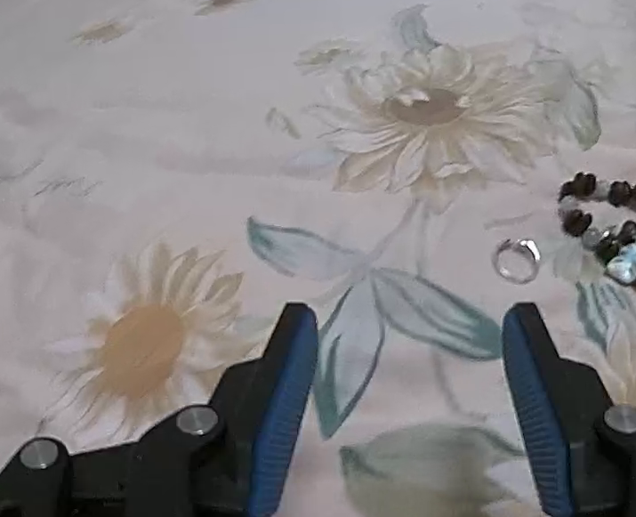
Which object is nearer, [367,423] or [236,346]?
[367,423]

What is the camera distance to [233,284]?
222mm

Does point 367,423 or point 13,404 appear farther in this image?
point 13,404

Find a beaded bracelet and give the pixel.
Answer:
(634, 232)

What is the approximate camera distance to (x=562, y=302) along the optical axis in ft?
0.621

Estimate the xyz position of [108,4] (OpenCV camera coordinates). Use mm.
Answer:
(-235, -256, 509)

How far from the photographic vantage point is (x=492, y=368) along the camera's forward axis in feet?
0.582

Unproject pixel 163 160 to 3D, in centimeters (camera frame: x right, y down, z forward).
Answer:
(-8.6, -5.1, 28.9)

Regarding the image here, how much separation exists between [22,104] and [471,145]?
0.346 meters

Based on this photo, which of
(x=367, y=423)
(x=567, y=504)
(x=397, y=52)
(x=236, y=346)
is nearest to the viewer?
(x=567, y=504)

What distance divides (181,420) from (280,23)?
362 millimetres

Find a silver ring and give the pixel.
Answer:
(515, 258)

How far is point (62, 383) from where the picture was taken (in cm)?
20.4

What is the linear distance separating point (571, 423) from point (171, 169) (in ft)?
0.811

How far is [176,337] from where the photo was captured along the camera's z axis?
0.209 m

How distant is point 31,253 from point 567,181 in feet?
0.873

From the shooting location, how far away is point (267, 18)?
39.8cm

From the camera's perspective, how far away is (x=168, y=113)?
12.66 inches

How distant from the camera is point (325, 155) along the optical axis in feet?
0.876
